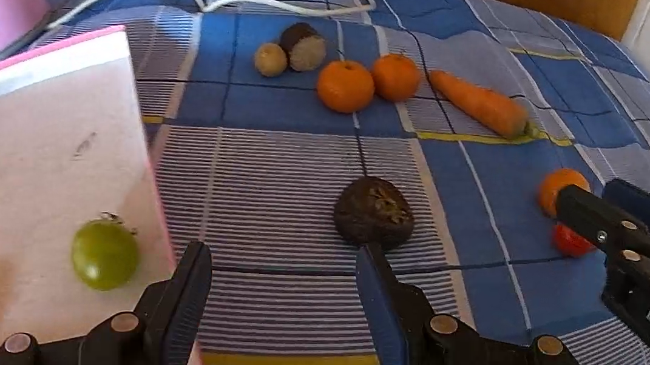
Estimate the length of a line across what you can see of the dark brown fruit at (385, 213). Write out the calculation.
True size ~ 4.2 cm
Edge pixels: (333, 208), (414, 217)
Size in the image = sqrt((414 - 333)**2 + (217 - 208)**2) = 81 px
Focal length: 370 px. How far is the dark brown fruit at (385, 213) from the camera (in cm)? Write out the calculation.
Distance = focal length * true size / size in the image = 370 * 4.2 / 81 = 19.2 cm
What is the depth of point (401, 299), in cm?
8.6
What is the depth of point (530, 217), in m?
0.202
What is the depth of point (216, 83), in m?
0.283
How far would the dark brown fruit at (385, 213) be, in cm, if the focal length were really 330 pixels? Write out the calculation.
Distance = focal length * true size / size in the image = 330 * 4.2 / 81 = 17.1 cm
